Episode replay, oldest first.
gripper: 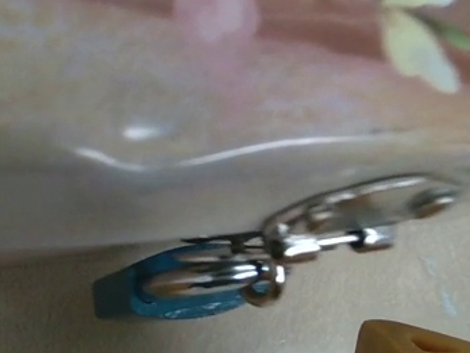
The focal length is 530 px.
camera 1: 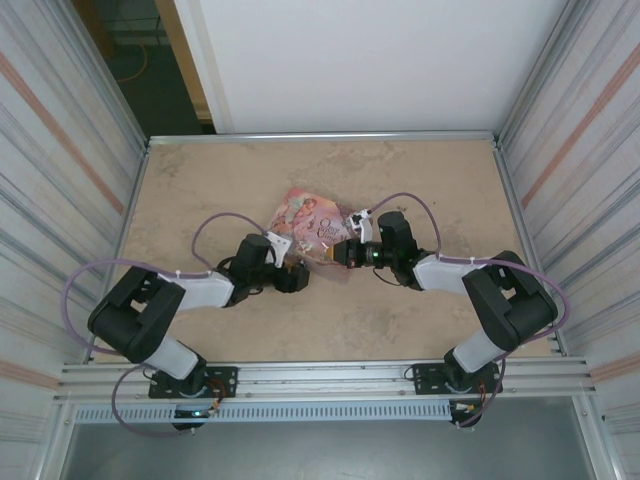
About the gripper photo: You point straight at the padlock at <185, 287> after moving 0.2 cm right and 1.4 cm up.
